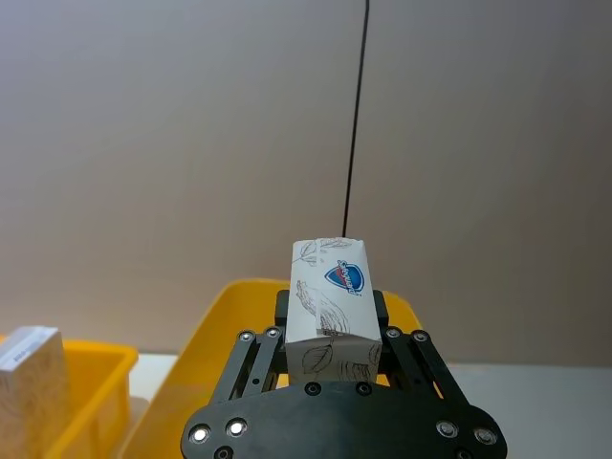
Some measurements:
<question>Range to the blue shield logo near (346, 277)? No need to be exact.</question>
<answer>6 in.</answer>
<question>The surface at (468, 339) vs the surface at (298, 184): is the first one farther from the camera?</question>
<answer>Yep.</answer>
<question>Who is nearer to the camera, the surface at (351, 399) or the surface at (250, 66)?</question>
<answer>The surface at (351, 399).</answer>
<question>Say the depth of the surface at (142, 38). No need to be exact.</question>
<answer>15 in.</answer>
